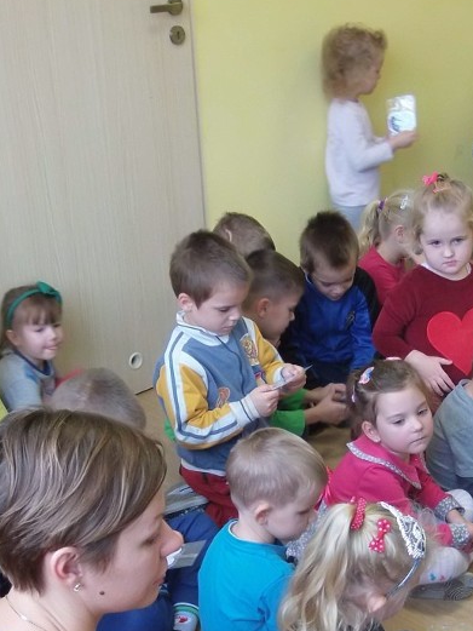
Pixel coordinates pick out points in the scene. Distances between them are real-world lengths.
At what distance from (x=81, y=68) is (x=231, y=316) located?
1.29 meters

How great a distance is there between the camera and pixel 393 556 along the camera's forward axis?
6.20 ft

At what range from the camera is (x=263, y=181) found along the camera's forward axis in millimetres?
4481

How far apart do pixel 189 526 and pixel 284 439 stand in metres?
0.75

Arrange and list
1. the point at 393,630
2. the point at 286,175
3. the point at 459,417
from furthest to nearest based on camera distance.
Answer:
the point at 286,175
the point at 459,417
the point at 393,630

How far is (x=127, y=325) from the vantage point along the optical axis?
414cm

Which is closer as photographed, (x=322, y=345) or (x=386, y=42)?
(x=322, y=345)

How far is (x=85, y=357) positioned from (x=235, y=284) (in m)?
1.24

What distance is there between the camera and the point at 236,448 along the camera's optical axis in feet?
7.68

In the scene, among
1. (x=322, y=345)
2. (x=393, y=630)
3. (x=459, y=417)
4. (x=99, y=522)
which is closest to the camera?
(x=99, y=522)

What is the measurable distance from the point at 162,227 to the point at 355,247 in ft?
2.93

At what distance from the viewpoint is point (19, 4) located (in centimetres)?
364

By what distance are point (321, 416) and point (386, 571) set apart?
1734 mm

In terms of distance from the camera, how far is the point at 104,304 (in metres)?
4.05

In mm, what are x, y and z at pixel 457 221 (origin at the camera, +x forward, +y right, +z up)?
(3417, 734, 309)

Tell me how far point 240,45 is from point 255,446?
7.92ft

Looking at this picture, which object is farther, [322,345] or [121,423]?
[322,345]

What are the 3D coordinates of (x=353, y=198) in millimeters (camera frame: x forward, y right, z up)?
(4662, 528, 520)

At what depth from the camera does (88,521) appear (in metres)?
1.24

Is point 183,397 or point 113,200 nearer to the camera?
point 183,397

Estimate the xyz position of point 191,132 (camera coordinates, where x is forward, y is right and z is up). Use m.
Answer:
(4.18, -0.17, 0.72)

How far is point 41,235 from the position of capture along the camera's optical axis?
3.83 meters

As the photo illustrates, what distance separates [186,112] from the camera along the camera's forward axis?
415 cm
